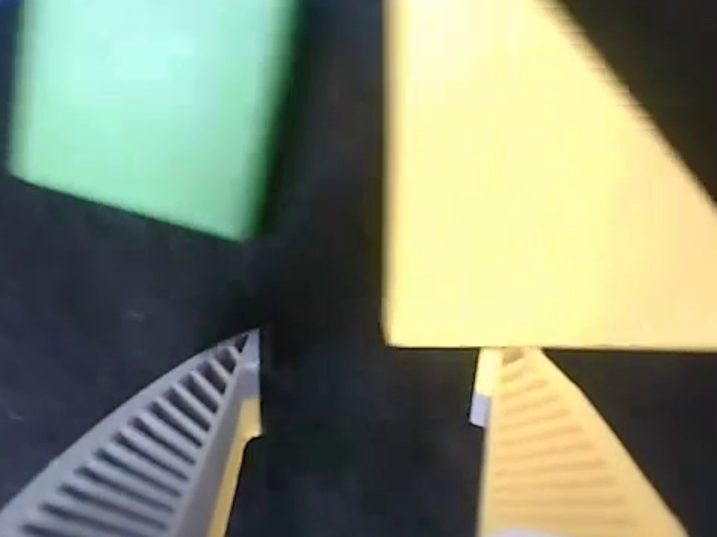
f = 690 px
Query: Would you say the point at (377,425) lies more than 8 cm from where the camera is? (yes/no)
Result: yes
